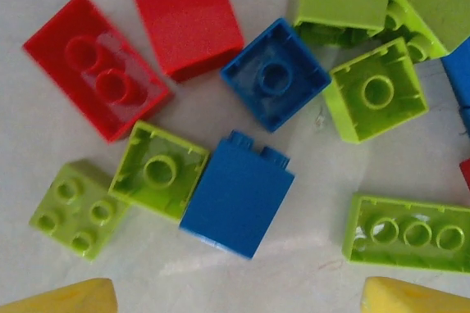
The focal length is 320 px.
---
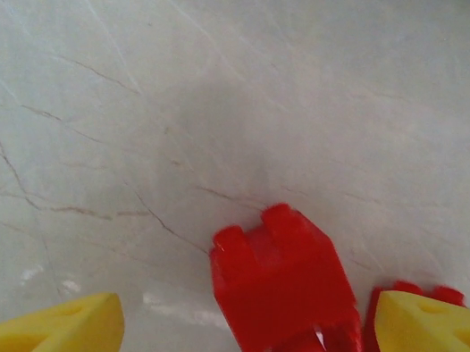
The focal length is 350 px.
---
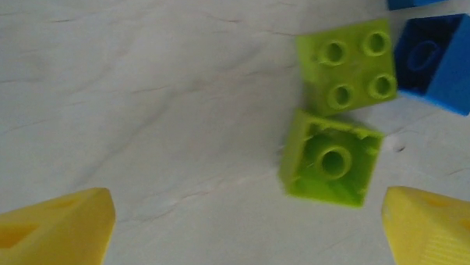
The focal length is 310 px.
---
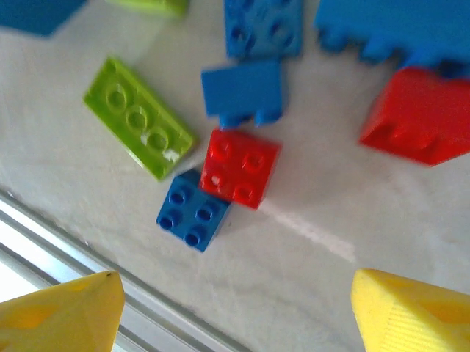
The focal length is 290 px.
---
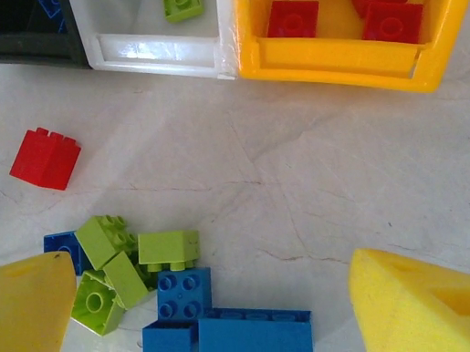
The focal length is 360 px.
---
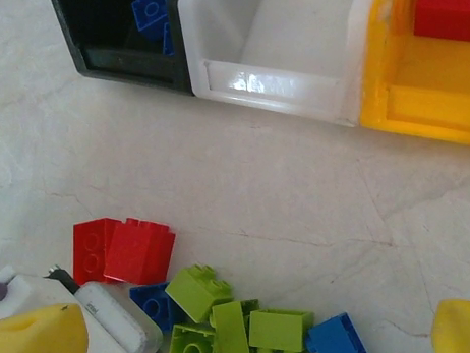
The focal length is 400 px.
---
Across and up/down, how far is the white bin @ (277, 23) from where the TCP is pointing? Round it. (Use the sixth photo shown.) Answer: 2 centimetres right / 4 centimetres up.
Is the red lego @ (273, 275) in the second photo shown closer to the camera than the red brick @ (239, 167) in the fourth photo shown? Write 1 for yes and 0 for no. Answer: 1
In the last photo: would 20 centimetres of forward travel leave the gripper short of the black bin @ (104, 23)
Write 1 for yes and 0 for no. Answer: 1
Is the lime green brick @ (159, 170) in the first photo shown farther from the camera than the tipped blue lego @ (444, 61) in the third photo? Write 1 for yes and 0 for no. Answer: 1
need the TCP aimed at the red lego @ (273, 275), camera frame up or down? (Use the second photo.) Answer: Up.
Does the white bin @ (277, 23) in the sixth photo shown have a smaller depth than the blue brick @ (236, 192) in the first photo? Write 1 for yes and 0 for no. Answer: 0
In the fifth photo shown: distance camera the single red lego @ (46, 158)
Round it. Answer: 27 centimetres.
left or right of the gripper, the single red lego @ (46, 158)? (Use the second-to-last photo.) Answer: Left.
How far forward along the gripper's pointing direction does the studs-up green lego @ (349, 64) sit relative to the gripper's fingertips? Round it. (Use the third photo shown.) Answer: 4 centimetres.
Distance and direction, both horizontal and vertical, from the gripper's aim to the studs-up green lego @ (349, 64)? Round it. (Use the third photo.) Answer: 4 centimetres right / 3 centimetres up.
